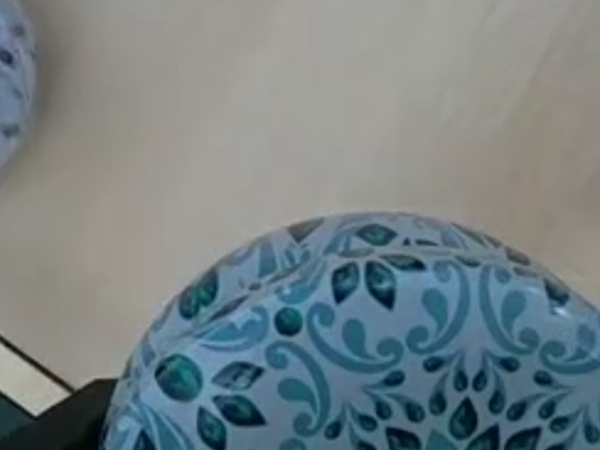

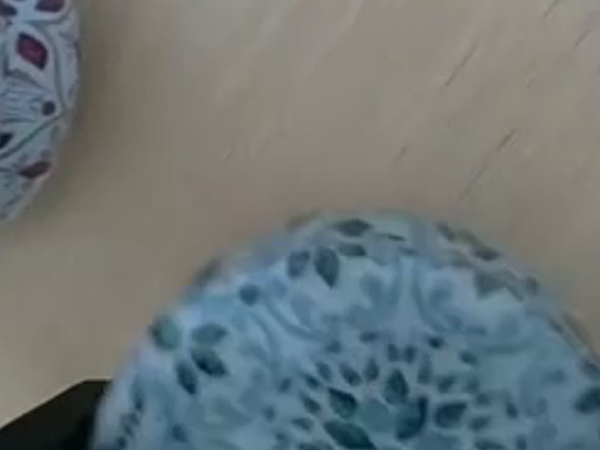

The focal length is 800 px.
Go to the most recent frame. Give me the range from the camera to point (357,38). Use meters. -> About 0.112 m.
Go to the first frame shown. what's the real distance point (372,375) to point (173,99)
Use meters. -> About 0.125 m.
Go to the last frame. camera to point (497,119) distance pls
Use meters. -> About 0.110 m.
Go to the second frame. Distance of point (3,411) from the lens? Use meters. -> About 0.134 m.
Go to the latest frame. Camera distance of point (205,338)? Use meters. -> About 0.074 m.
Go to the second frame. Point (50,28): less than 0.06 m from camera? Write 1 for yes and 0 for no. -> 0
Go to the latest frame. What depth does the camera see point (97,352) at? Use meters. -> About 0.128 m.
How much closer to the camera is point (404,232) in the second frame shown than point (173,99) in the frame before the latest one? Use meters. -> 0.105 m.
